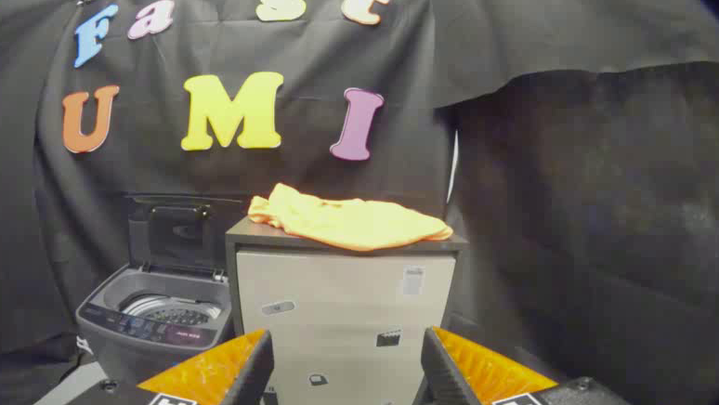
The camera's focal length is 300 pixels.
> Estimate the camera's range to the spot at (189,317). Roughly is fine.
634 millimeters
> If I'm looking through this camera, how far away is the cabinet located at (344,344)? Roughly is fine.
476 millimeters
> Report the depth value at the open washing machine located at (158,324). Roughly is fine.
452 millimeters
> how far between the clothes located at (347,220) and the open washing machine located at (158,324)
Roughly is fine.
460 millimeters
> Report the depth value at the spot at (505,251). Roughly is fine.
761 millimeters
